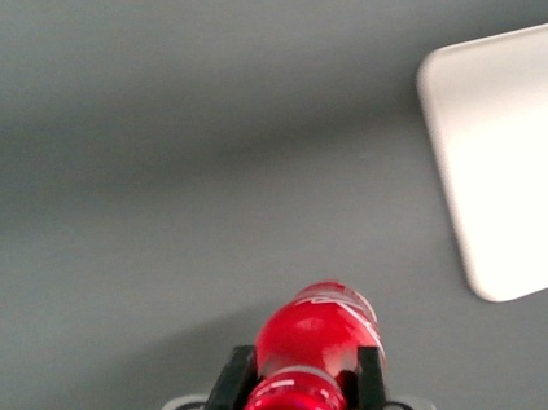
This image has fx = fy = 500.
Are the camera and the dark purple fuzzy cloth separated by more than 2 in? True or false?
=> I don't see a dark purple fuzzy cloth.
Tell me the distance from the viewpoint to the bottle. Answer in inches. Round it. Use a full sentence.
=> The estimated depth of the bottle from the camera is 5 in.
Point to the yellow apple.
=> The camera can't see the yellow apple from here.
